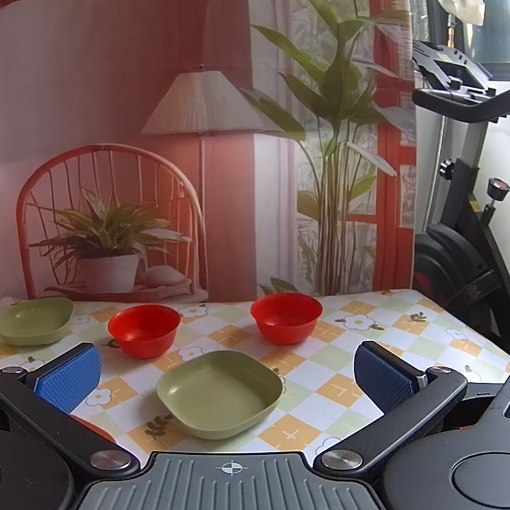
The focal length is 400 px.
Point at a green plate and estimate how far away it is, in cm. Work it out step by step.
Pixel: (220, 393)
Edges: (173, 415), (273, 371)
Size in pixels = sqrt((273 - 173)**2 + (415 - 371)**2) = 109 px
Real size ~ 14.5 cm
Distance from the camera = focal length * real size / size in pixels = 400 * 14.5 / 109 = 53.2 cm
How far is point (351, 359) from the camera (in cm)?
57.1
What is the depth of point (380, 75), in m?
0.77
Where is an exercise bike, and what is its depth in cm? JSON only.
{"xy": [477, 222], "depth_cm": 79.0}
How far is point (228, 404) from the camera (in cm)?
49.8
